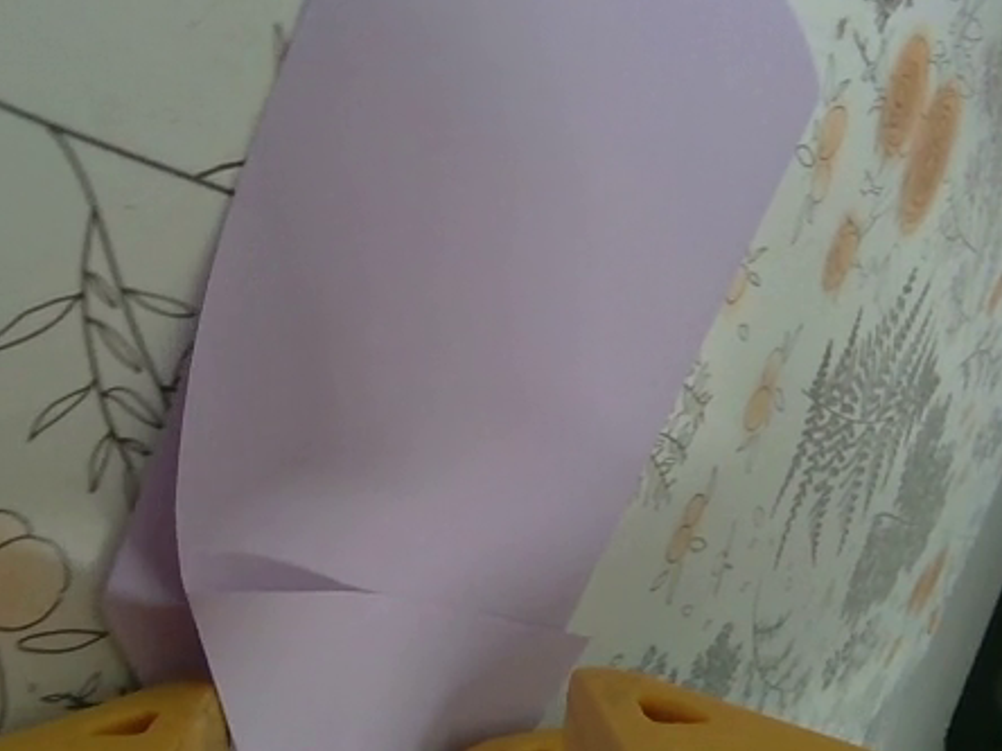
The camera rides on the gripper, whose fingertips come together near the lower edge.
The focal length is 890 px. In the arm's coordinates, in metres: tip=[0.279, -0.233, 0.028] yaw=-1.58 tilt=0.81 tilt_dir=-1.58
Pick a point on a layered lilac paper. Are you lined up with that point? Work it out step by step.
Layered lilac paper: at (535, 113)
Going straight down, the gripper lands at: (282, 635)
Gap right in the image ≈ 0.046 m
Gap up in the image ≈ 0.054 m
Image right, in the arm's axes = (cos(yaw), sin(yaw)) = (cos(-1.58), sin(-1.58)) = (-0.009, -1.000)
Image up, in the arm's axes = (-sin(yaw), cos(yaw)) = (1.000, -0.009)
Move = gap right × image right + gap up × image up = 0.046 × (-0.009, -1.000) + 0.054 × (1.000, -0.009) = (0.054, -0.046) m
Target = tip + move = (0.279, -0.233) + (0.054, -0.046) = (0.333, -0.279) m
Length of the move = √(0.054² + (-0.046)²) = 0.071 m
Lined up (within 0.02 m)? 0.071 ≥ 0.02, so no
